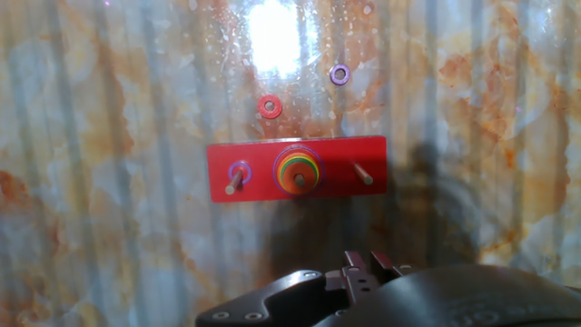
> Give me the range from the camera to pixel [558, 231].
0.437 metres.
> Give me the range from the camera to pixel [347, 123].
0.414 metres.
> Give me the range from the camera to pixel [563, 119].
0.417 metres.
